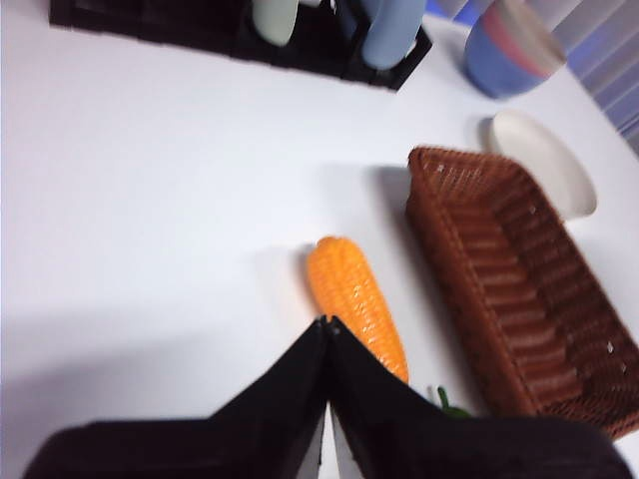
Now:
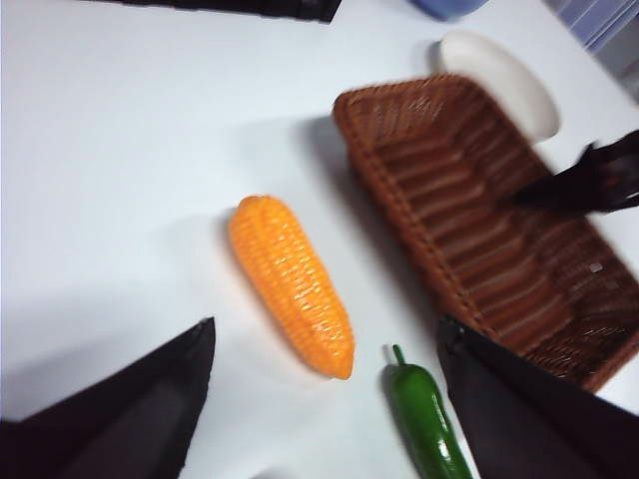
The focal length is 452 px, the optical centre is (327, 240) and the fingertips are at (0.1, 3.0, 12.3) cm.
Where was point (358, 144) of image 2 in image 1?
[429, 193]
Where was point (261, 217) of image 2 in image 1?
[339, 255]
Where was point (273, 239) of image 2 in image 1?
[348, 276]
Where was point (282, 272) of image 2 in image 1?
[354, 306]
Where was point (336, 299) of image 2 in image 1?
[397, 337]
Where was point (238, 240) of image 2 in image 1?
[316, 273]
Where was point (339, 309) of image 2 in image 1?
[399, 346]
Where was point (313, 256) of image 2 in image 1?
[379, 296]
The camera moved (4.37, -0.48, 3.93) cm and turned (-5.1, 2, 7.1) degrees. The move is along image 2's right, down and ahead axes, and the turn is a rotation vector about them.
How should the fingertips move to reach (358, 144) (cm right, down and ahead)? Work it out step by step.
Same point in image 1: (429, 193)
Lens distortion: small
Corrected for the turn = (429, 193) rotated by (5.1, -2, -7.1) degrees = (405, 141)
Parallax in x = 405 − 358 = 47 px
Pixels from centre = 405 − 327 = 78 px
Depth = (focal length × move right − pixels from centre × move ahead) ÷ parallax = (452 × 4.37 − 78 × 3.93) ÷ 47 = (1975.24 − 306.54) ÷ 47 = 1668.7 ÷ 47 = 35.5 cm
Right of the camera = (x − centre x) × depth ÷ focal length = (358 − 327) × 35.5 ÷ 452 = 2.4 cm
Down from the camera = (y − centre y) × depth ÷ focal length = (144 − 240) × 35.5 ÷ 452 = -7.5 cm
From the fingertips = (right, down, depth) − fingertips = (2.4, -7.5, 35.5) − (0.1, 3.0, 12.3) = (2.3, -10.5, 23.2) cm
Between the fingers? no
